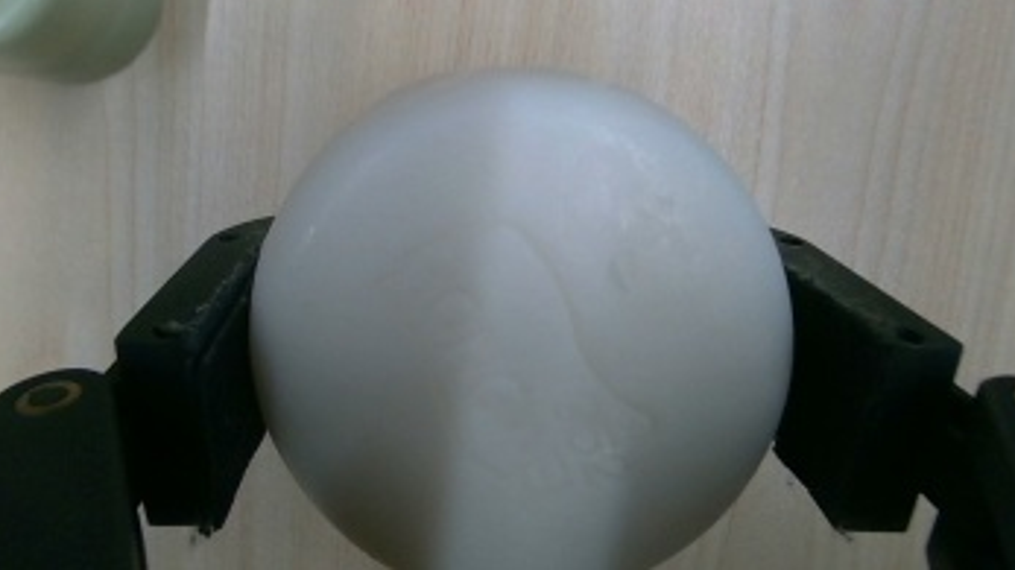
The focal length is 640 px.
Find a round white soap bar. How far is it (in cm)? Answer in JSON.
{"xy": [525, 343], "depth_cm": 6.6}
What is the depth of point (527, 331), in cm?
6.6
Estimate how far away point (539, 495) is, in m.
0.07
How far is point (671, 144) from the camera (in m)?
0.07
